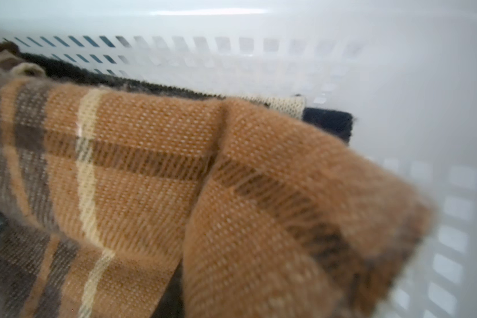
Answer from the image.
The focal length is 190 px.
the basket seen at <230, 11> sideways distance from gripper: right 0.5cm
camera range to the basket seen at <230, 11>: 7.9cm
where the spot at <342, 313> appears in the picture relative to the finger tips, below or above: below
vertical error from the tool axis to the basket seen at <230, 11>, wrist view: up 10.0cm
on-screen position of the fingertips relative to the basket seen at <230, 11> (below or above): below
